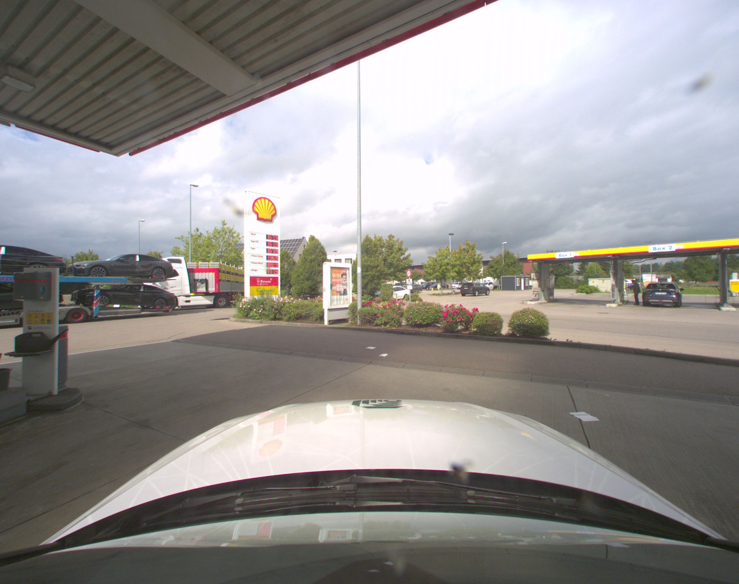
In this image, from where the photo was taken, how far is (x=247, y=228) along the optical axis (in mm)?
16997

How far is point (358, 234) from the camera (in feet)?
40.1

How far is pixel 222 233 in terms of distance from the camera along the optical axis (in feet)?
203

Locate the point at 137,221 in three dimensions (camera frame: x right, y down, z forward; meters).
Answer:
(-35.85, -10.79, 47.10)

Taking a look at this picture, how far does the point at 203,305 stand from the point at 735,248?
35347 millimetres

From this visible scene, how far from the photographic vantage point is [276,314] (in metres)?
14.6

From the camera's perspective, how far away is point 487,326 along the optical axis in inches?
344

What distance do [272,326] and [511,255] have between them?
50890 mm

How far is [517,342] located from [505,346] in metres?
0.66

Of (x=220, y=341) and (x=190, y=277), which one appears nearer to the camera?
(x=220, y=341)

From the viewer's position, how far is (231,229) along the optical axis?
6375cm

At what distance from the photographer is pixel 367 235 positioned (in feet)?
89.2

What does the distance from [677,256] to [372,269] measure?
68.0 feet

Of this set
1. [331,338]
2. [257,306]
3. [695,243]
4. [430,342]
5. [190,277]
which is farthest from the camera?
[190,277]

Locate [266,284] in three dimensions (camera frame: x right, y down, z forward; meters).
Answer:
(-6.00, -0.43, 17.86)

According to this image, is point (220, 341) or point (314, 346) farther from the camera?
point (220, 341)

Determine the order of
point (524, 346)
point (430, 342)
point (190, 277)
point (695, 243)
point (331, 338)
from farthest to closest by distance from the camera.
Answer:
point (190, 277) > point (695, 243) > point (331, 338) > point (430, 342) > point (524, 346)

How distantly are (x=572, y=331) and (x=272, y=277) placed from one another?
15041mm

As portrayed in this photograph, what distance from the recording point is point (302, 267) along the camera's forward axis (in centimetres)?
3352

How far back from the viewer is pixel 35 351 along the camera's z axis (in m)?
4.14

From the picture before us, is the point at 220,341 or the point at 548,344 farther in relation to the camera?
the point at 220,341

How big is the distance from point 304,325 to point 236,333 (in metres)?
2.65

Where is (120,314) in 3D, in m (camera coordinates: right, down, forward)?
(-13.45, 1.18, 16.63)
